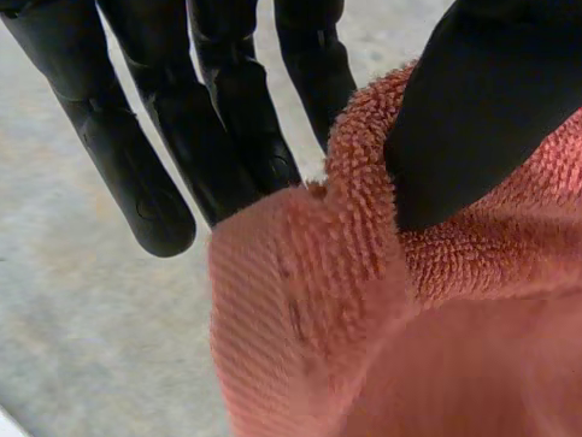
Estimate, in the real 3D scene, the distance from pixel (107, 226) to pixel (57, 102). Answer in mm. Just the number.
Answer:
167
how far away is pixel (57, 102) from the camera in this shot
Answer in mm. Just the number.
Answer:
600
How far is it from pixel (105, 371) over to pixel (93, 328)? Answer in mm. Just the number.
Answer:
59
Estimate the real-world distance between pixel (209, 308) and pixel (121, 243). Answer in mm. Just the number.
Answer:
142
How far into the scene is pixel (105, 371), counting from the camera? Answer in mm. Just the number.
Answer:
603
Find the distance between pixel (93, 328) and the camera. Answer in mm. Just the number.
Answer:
602
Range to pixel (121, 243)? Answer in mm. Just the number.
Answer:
610
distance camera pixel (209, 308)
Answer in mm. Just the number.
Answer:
627
